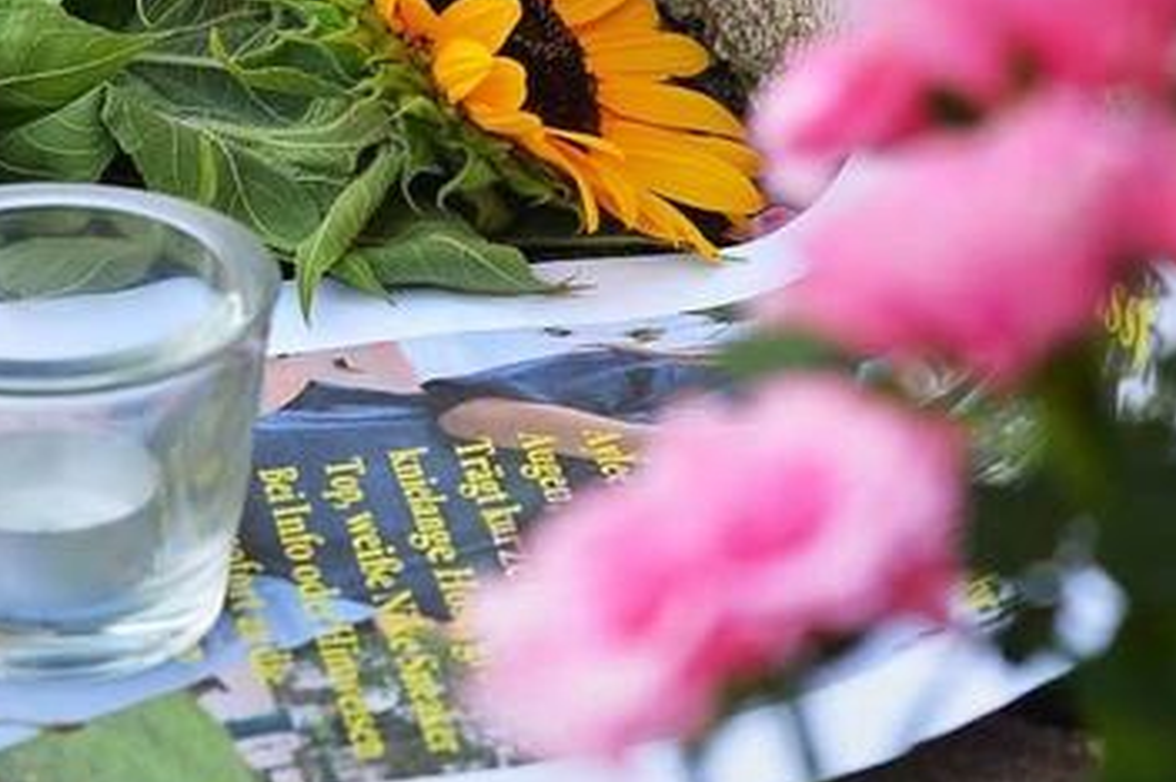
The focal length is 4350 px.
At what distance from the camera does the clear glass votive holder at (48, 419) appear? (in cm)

73.8 centimeters

